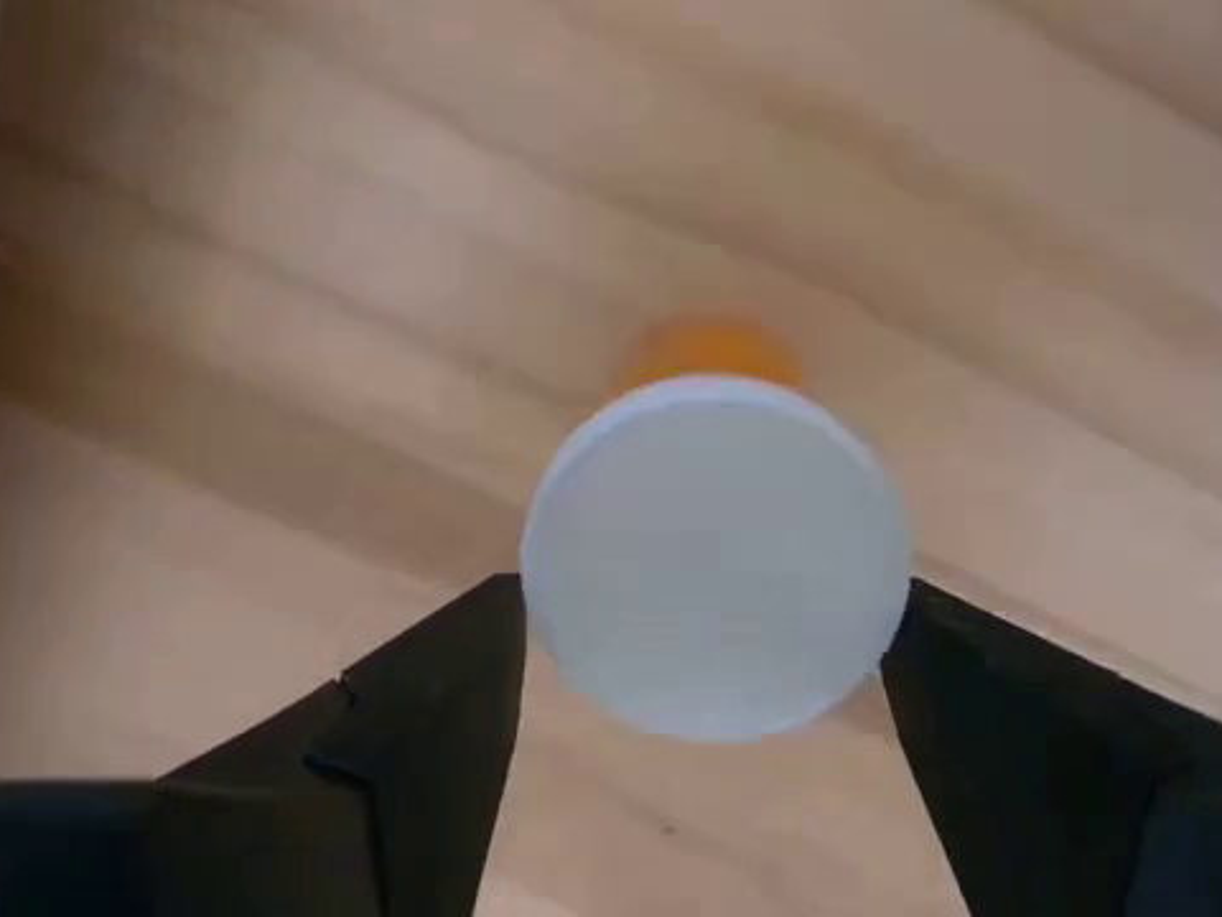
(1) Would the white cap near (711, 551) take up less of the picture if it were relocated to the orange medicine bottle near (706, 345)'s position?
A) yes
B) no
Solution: A) yes
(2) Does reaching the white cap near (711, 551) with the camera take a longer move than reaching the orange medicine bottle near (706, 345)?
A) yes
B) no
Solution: B) no
